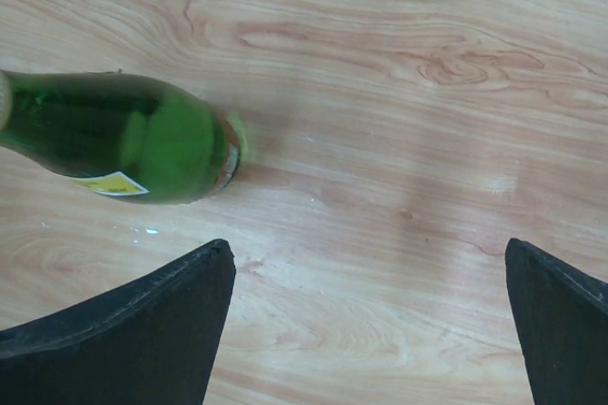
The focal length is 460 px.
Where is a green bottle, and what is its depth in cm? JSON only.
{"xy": [112, 139], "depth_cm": 19.3}
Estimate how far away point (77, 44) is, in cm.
32.6
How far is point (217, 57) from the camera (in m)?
0.319
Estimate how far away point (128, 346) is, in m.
0.086
